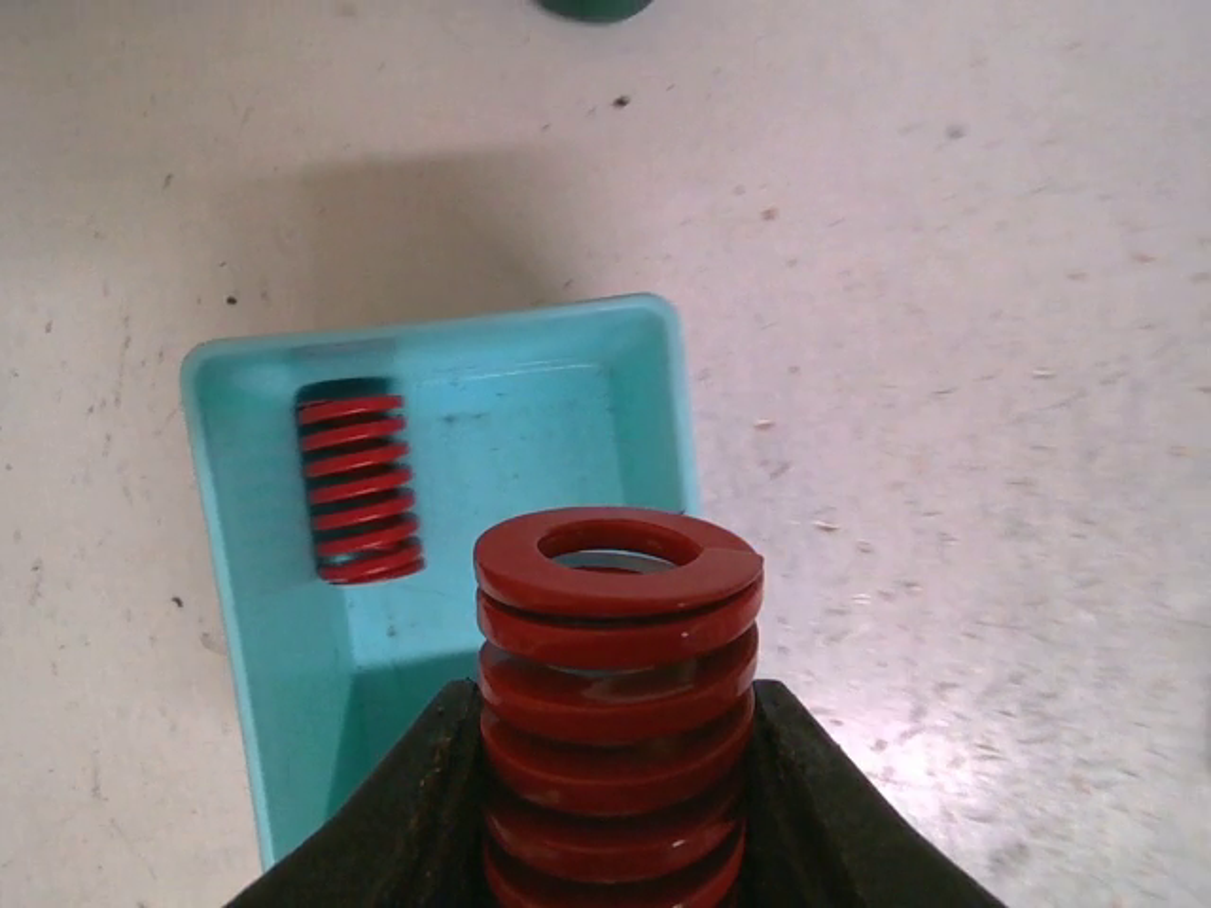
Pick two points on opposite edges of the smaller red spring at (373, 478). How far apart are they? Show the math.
Actual size: about 2.9 cm
Edge pixels: (305, 487), (412, 474)
Size in pixels = sqrt((412 - 305)^2 + (487 - 474)^2) = 108 px
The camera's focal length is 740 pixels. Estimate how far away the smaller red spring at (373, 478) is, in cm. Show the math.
Depth = focal length * actual size / size in pixels = 740 * 2.9 / 108 = 19.9 cm
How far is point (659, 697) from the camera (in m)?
0.08
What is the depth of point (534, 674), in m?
0.08
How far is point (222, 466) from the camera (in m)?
0.16
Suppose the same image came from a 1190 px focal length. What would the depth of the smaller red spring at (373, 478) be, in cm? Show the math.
Depth = focal length * actual size / size in pixels = 1190 * 2.9 / 108 = 32.0 cm
